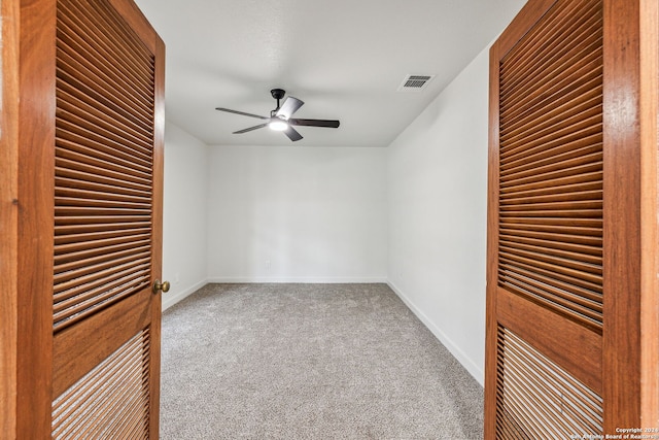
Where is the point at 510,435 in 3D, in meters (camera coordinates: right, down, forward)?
(0.71, 0.84, 1.10)

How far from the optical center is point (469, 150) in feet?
7.59

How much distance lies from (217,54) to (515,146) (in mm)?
2142

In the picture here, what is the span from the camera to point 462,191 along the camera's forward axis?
2.41 m

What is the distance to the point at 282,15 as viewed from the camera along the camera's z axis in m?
1.73

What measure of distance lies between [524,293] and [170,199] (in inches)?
159

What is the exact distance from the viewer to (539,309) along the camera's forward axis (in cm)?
95

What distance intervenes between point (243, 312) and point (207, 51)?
2888 mm

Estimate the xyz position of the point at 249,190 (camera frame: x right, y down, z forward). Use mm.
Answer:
(-1448, -542, 5105)

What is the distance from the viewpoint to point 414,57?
2172mm

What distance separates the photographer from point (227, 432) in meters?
1.65

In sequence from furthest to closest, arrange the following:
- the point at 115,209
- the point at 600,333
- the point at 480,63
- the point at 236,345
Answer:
the point at 236,345 > the point at 480,63 > the point at 115,209 > the point at 600,333

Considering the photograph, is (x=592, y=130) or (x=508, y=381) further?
(x=508, y=381)

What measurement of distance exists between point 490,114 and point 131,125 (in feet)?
4.92

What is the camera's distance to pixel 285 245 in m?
5.14

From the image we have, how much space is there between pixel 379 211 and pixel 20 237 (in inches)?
191

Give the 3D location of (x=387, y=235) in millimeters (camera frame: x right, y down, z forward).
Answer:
(1068, 284, 5164)

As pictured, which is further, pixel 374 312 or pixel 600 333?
pixel 374 312

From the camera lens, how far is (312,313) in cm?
358

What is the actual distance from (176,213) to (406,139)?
136 inches

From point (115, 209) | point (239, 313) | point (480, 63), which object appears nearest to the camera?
point (115, 209)

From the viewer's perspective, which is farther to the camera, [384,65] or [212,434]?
[384,65]

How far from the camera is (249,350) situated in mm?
2609
